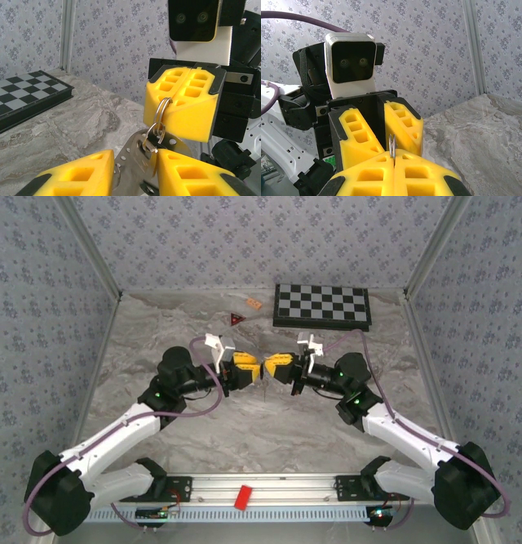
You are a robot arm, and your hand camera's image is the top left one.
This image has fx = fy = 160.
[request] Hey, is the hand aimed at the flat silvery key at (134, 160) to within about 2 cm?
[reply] Yes.
